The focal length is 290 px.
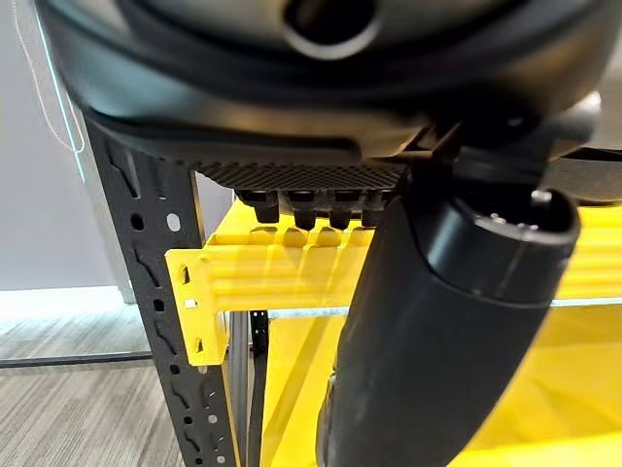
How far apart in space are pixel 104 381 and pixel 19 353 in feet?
1.042

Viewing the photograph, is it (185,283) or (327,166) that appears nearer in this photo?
(327,166)

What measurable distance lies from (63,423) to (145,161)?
84.6cm

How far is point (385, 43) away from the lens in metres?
0.044

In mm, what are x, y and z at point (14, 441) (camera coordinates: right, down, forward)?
(-712, 435, 655)

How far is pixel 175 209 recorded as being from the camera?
214mm

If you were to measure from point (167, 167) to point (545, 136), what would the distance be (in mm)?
213

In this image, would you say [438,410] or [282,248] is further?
[282,248]

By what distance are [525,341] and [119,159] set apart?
240mm

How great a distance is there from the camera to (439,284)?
64mm

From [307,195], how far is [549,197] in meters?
0.074

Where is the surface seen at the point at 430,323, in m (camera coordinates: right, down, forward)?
(0.024, 0.017, 0.068)

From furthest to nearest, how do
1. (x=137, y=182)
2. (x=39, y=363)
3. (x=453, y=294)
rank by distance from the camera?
(x=39, y=363)
(x=137, y=182)
(x=453, y=294)

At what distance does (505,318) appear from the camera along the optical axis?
0.064 m

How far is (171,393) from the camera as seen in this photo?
28.9 centimetres

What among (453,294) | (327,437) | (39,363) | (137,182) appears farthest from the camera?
(39,363)

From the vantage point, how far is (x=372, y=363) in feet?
0.259

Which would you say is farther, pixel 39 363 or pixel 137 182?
pixel 39 363

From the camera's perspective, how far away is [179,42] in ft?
0.145

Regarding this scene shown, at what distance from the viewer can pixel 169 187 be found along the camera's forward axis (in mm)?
208

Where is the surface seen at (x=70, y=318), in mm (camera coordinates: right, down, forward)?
(-841, 225, 976)

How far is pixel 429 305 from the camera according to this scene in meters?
0.067

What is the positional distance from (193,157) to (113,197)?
0.612 ft
